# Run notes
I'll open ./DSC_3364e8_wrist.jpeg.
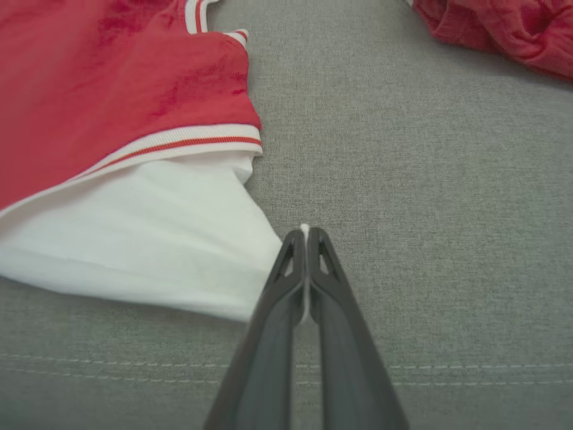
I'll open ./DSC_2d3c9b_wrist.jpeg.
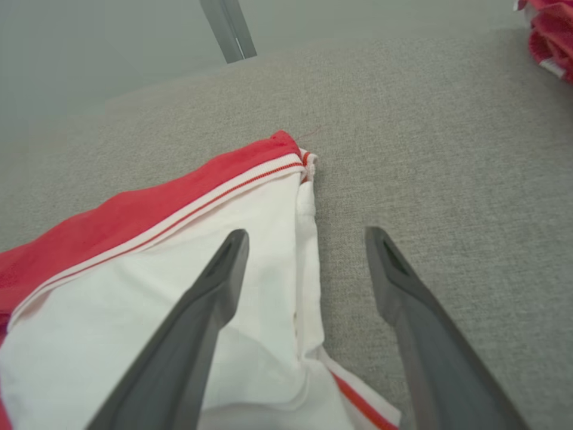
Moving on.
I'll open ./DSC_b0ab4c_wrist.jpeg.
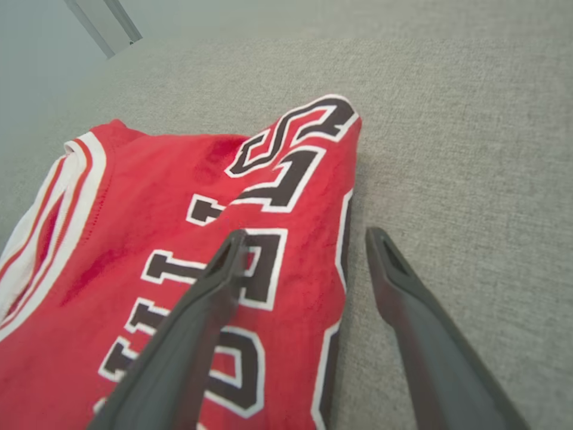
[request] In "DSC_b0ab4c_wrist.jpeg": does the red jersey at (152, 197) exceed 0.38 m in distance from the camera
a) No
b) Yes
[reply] a) No
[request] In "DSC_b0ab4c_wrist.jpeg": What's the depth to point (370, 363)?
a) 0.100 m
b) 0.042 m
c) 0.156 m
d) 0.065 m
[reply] a) 0.100 m
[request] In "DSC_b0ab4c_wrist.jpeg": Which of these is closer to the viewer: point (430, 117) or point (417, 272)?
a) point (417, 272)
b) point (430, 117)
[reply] a) point (417, 272)
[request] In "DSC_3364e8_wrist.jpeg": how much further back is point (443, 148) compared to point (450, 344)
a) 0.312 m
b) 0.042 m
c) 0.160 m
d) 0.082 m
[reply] b) 0.042 m
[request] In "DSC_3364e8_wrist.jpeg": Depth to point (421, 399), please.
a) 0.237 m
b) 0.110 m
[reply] b) 0.110 m
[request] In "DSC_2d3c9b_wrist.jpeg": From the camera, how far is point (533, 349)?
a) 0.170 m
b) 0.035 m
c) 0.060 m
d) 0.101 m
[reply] d) 0.101 m
